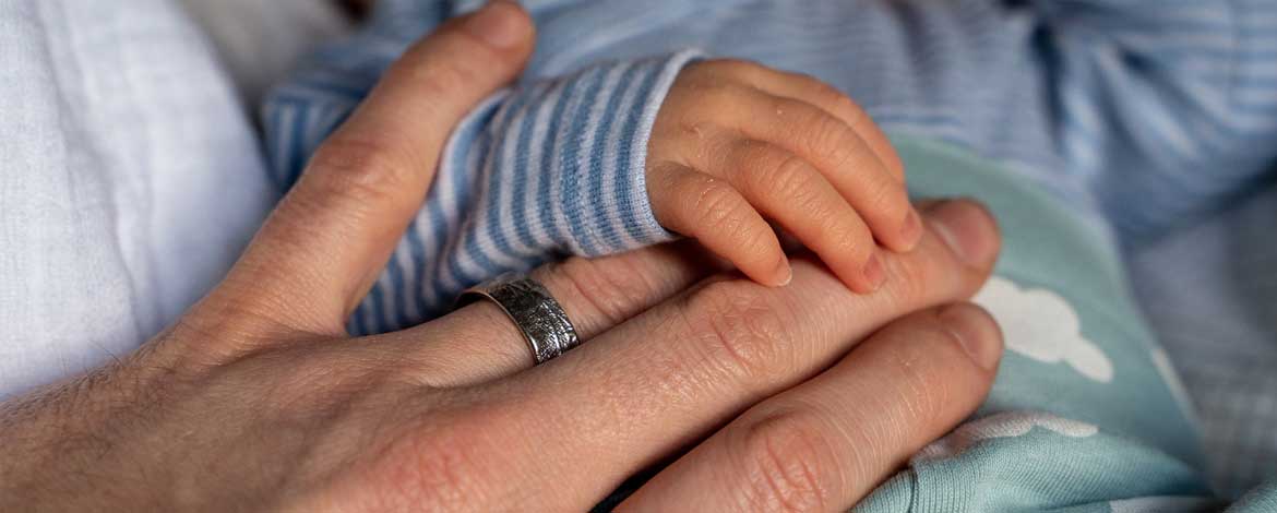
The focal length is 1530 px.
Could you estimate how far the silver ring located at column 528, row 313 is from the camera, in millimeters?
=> Around 292 millimeters
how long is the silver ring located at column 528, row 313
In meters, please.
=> Around 0.02 meters
